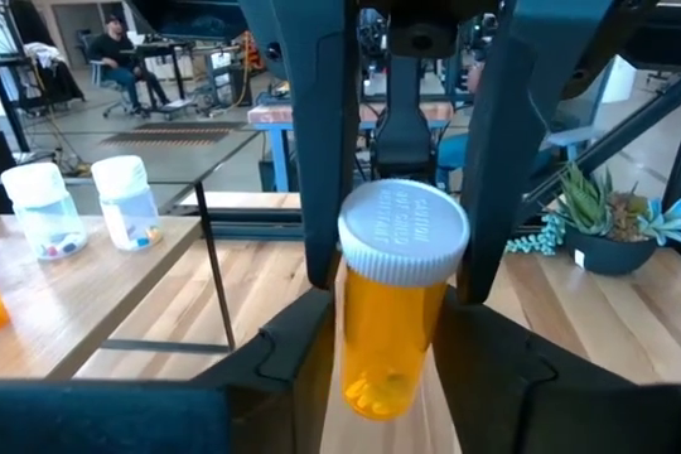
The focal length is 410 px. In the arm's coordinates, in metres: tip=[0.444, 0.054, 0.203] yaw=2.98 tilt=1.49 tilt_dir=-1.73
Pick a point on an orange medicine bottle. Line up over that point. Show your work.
Orange medicine bottle: pixel (386, 314)
Spot straight below the gripper: (389, 301)
Offset right in the image ≈ -0.002 m
Offset up in the image ≈ -0.019 m
Image right, in the arm's axes = (cos(yaw), sin(yaw)) = (cos(2.98), sin(2.98)) = (-0.987, 0.161)
Image up, in the arm's axes = (-sin(yaw), cos(yaw)) = (-0.161, -0.987)
Move = offset right × image right + offset up × image up = -0.002 × (-0.987, 0.161) + (-0.019) × (-0.161, -0.987) = (0.005, 0.018) m
New position = tip + move = (0.444, 0.054) + (0.005, 0.018) = (0.449, 0.072) m
Distance to move = √(0.005² + 0.018²) = 0.019 m
Lined up already (within 0.02 m)? 0.019 < 0.02, so yes
